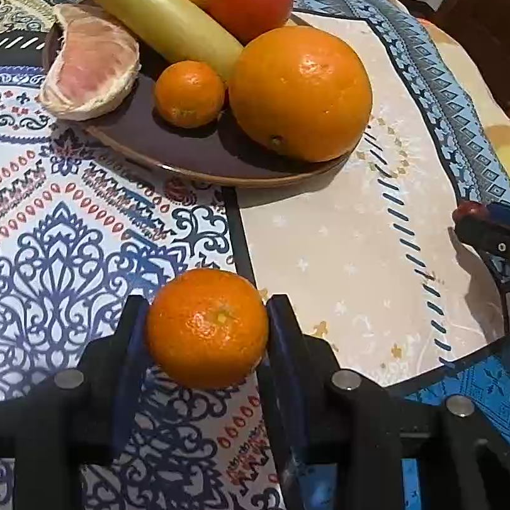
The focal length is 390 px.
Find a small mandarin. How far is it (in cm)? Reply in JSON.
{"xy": [208, 328], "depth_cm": 10.1}
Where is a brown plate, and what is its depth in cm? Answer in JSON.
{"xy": [209, 164], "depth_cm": 17.0}
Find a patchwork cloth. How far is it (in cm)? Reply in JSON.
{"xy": [8, 243], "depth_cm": 14.7}
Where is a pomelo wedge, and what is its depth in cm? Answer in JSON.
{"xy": [93, 67], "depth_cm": 16.2}
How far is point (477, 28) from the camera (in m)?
1.51
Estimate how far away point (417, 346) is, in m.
0.16
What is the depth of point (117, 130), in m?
0.17
